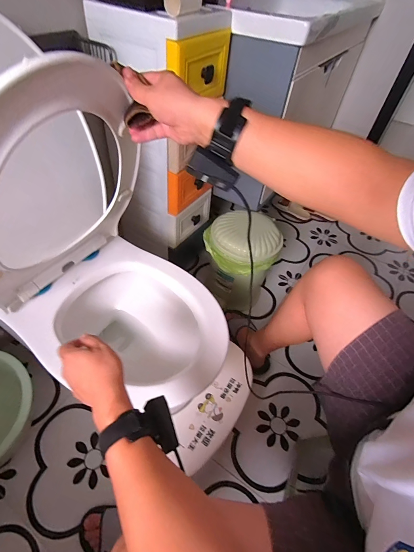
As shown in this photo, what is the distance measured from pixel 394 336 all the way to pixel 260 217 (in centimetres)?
59.8

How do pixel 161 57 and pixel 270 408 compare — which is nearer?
pixel 161 57

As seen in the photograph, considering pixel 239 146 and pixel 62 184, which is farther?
pixel 62 184

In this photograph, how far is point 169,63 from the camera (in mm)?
696

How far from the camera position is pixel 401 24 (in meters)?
1.190

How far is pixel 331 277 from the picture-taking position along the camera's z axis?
56.2 centimetres

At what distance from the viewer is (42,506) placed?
655 mm

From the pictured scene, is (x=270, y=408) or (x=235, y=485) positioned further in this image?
(x=270, y=408)

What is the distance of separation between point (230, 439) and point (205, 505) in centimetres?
59.8

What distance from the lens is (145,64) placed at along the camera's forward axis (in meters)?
0.730

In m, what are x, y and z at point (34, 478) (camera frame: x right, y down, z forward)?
(-0.483, 0.566, 0.695)

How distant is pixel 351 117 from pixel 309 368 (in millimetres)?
1295

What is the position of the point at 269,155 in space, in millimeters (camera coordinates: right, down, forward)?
(78, -151, 379)

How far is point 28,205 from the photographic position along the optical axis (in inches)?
29.05

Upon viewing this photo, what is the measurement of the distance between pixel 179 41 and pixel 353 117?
3.984 ft

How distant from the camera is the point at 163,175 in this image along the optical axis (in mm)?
918

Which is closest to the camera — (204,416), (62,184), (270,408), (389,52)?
(204,416)

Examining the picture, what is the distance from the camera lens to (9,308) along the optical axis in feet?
1.915

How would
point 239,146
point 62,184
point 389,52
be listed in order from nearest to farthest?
point 239,146 → point 62,184 → point 389,52

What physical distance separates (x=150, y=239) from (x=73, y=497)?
0.894m

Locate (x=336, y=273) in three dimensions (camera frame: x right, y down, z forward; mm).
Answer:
(252, 1, 562)

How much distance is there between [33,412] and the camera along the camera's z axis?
80.5 centimetres

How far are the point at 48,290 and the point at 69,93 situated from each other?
433 millimetres
